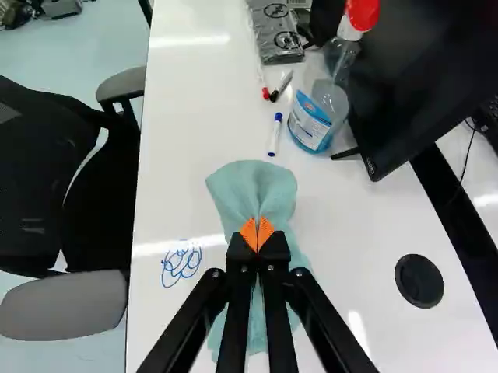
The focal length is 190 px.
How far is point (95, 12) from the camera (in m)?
2.035
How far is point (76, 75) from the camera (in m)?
1.623
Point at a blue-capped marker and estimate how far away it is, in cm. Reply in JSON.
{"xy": [275, 131], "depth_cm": 42.9}
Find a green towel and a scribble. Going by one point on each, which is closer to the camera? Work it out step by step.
Green towel: pixel (234, 192), depth ≈ 21.1 cm
Scribble: pixel (180, 263), depth ≈ 33.2 cm
Comparison: 21.1 < 33.2
Closer to the camera: green towel
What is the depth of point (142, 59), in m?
1.687
